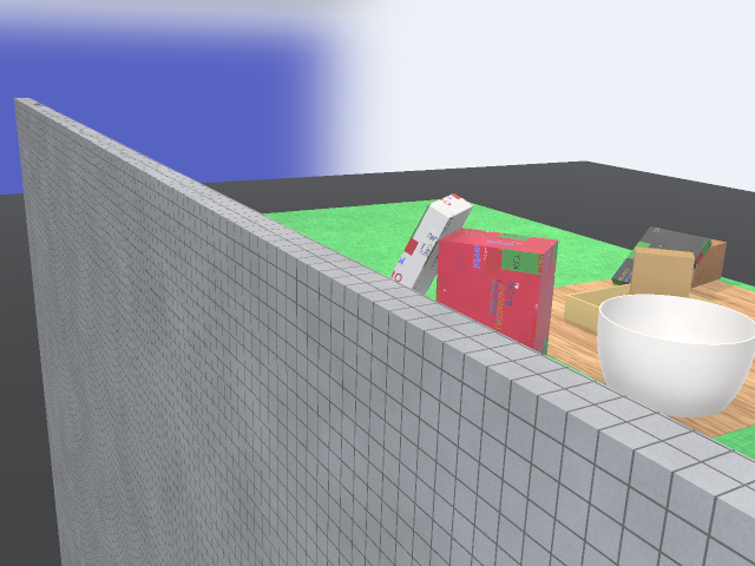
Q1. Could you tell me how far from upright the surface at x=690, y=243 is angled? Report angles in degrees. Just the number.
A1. 54

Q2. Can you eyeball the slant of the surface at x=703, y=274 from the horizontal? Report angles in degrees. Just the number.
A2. 90

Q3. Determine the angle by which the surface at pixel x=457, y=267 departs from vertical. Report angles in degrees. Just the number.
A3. 0

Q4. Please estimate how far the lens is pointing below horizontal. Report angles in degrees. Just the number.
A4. 17

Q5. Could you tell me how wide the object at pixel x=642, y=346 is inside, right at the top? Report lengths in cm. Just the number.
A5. 12.4

